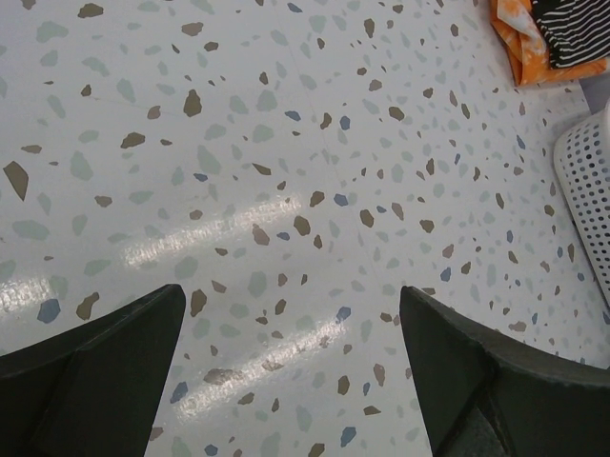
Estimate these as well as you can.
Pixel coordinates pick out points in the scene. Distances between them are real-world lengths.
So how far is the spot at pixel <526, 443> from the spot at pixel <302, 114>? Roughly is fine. Roughly 0.33 meters.
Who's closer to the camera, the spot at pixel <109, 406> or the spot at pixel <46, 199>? That would be the spot at pixel <109, 406>.
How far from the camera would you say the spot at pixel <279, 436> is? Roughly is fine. The depth is 0.29 meters.
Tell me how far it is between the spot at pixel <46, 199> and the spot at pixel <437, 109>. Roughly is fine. Best guess: 0.40 meters.
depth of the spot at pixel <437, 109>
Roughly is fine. Close to 0.44 meters.
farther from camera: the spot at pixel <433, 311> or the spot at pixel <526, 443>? I'd go with the spot at pixel <433, 311>.
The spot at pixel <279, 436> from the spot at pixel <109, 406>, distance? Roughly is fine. I get 0.24 meters.
